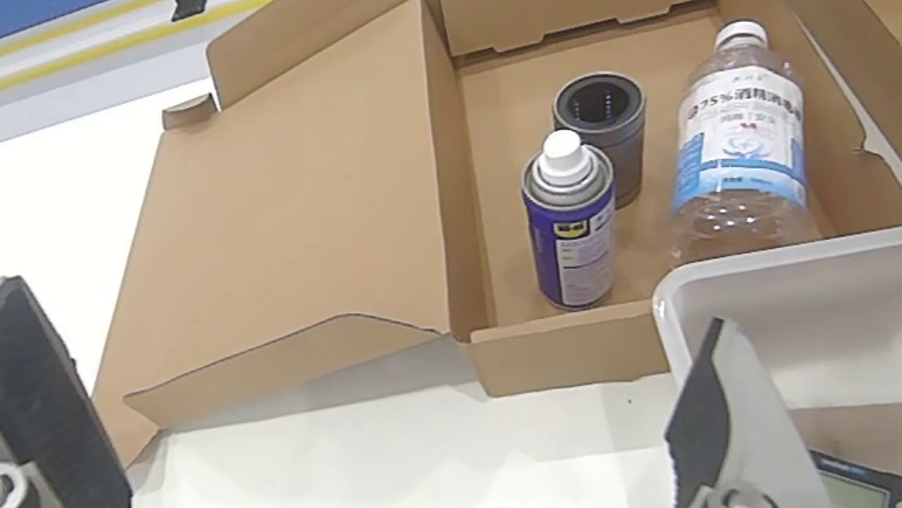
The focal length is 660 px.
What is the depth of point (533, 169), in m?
0.32
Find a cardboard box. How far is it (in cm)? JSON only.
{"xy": [334, 211], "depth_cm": 41.9}
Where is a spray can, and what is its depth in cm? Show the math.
Location: (571, 191)
Endpoints: (529, 219), (613, 219)
Span in pixels = 613 - 529 = 84 px
Actual span ≈ 4.1 cm
Distance from the camera = focal length × actual span / span in pixels = 660 × 4.1 / 84 = 32.2 cm
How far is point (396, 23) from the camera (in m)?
0.49
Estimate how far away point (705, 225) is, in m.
0.33
